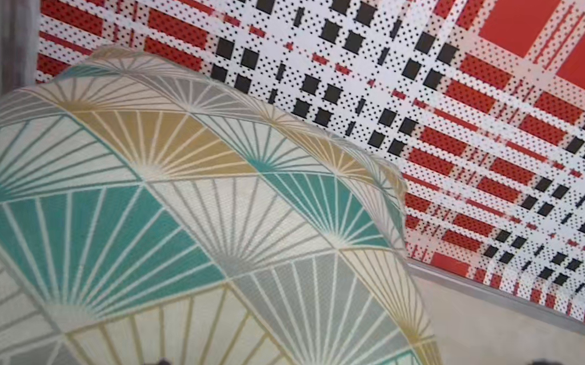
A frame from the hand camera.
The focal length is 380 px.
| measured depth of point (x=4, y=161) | 0.23 m |
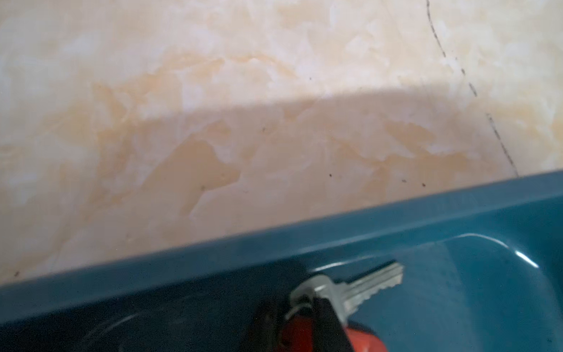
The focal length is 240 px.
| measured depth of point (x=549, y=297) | 0.11 m |
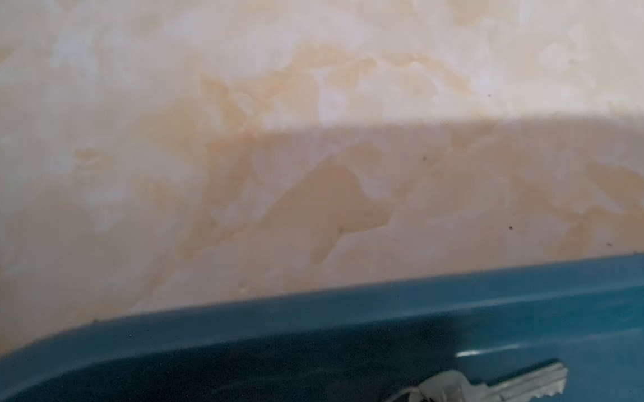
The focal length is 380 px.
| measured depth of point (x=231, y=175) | 0.14 m |
